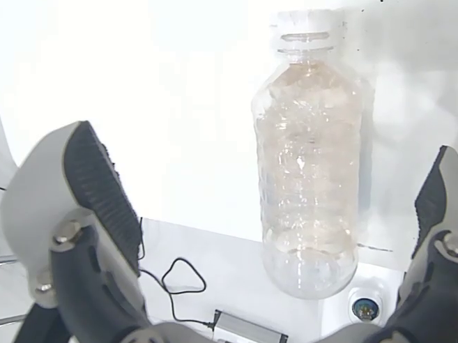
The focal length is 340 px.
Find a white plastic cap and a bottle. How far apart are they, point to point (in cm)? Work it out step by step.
White plastic cap: at (314, 36), depth ≈ 17.8 cm
Bottle: at (307, 110), depth ≈ 19.2 cm
Gap in the image plane ≈ 3.8 cm
Depth gap = 19.2 − 17.8 = 1.4 cm
Straight-line distance = √(gap in the image plane² + depth gap²) = √(3.8² + 1.4²) = 4.0 cm
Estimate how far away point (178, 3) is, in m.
0.231
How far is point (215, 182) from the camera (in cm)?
28.0
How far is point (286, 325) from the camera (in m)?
1.189
